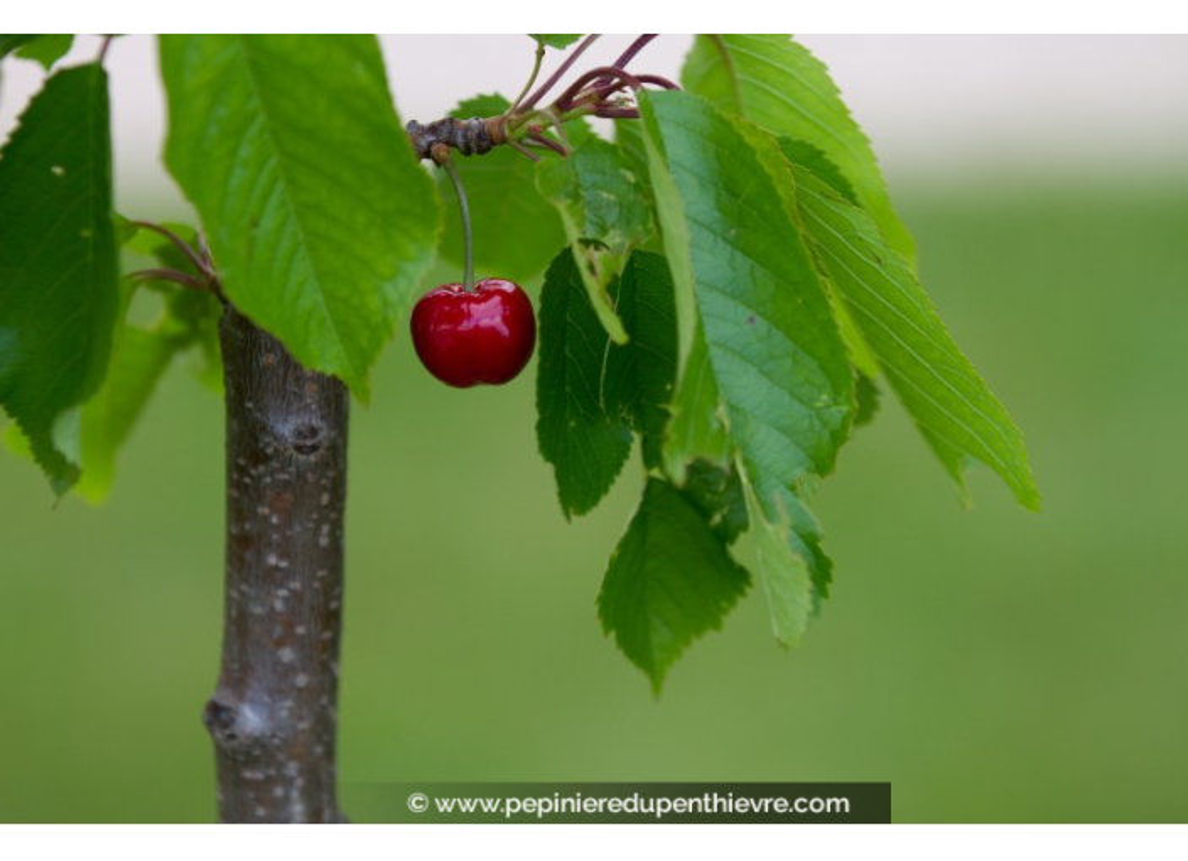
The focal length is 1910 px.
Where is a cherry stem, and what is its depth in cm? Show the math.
Pixel: (466, 222)
Endpoints: (448, 149), (473, 289)
Size in pixels = sqrt((473 - 448)^2 + (289 - 149)^2) = 142 px
True size: about 2.7 cm
Distance from the camera = focal length * true size / size in pixels = 1910 * 2.7 / 142 = 36.3 cm
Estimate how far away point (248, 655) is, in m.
0.406
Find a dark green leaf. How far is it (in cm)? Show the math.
Pixel: (748, 321)
Endpoints: (697, 98), (809, 600)
Size in pixels = sqrt((809 - 697)^2 + (600 - 98)^2) = 514 px
True size: about 9.0 cm
Distance from the camera = focal length * true size / size in pixels = 1910 * 9.0 / 514 = 33.4 cm
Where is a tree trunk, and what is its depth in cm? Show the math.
Pixel: (279, 581)
Endpoints: (279, 343), (279, 819)
Size in pixels = 819 - 343 = 476 px
True size: about 9.9 cm
Distance from the camera = focal length * true size / size in pixels = 1910 * 9.9 / 476 = 39.7 cm
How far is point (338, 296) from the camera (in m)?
0.316
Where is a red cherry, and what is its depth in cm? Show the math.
Pixel: (475, 333)
Endpoints: (412, 336), (535, 328)
Size in pixels = sqrt((535 - 412)^2 + (336 - 328)^2) = 123 px
True size: about 2.5 cm
Distance from the camera = focal length * true size / size in pixels = 1910 * 2.5 / 123 = 38.8 cm
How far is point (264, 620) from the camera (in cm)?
40.1
